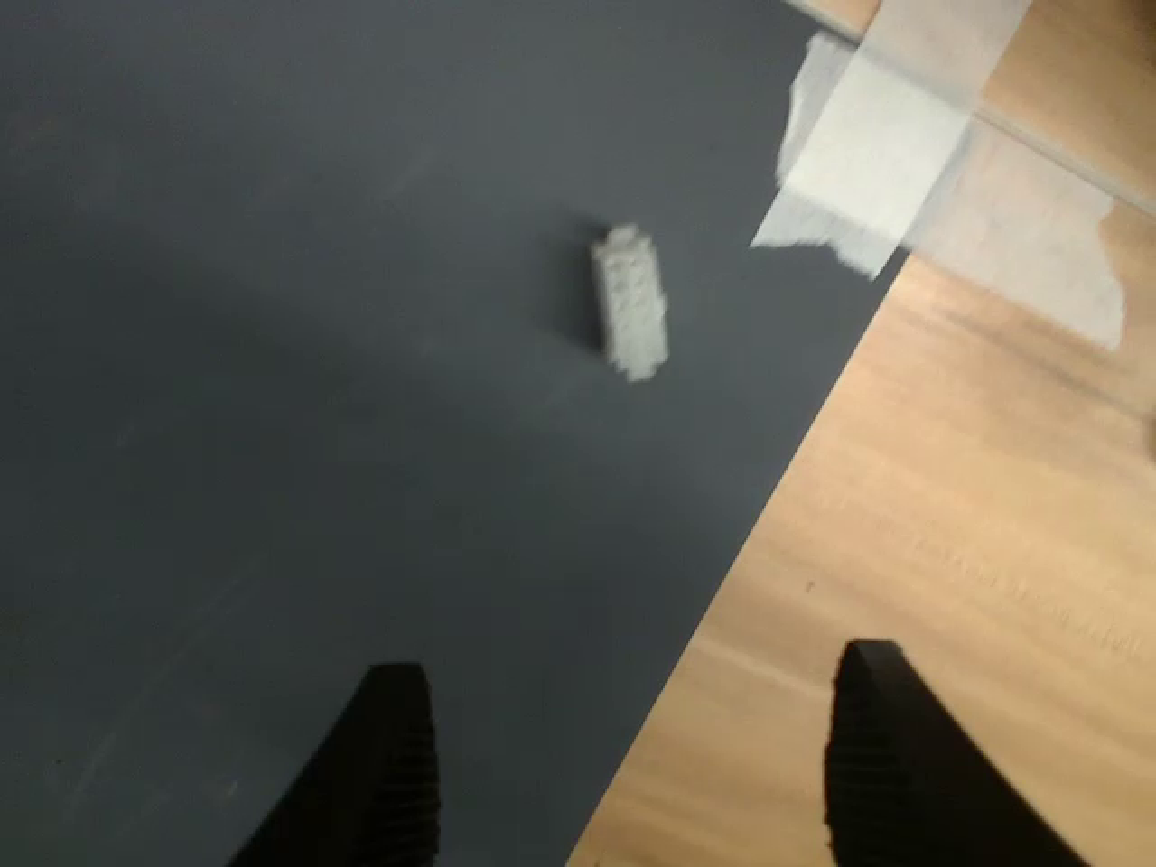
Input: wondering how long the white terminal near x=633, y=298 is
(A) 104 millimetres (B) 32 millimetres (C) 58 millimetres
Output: B
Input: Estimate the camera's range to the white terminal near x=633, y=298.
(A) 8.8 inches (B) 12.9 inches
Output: A
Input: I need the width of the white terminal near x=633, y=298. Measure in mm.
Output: 13 millimetres.
